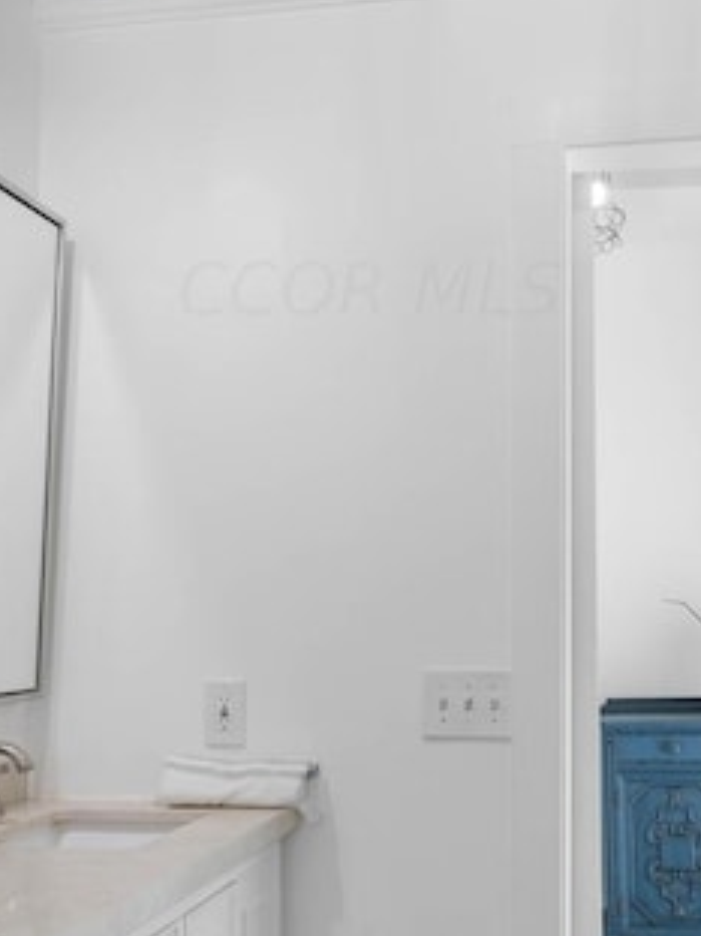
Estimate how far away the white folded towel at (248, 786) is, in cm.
313.7
